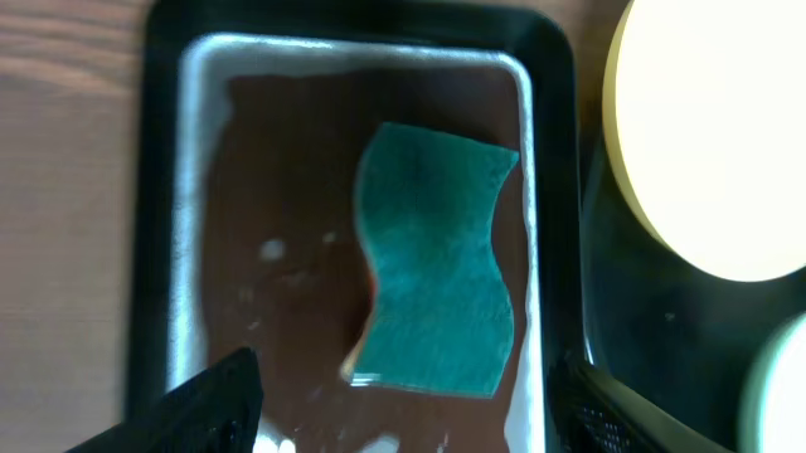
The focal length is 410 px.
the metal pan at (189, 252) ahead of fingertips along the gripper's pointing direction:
9 centimetres
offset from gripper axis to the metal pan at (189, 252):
left 10 centimetres, then down 2 centimetres
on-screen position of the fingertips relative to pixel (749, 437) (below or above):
above
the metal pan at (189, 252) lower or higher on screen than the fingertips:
higher
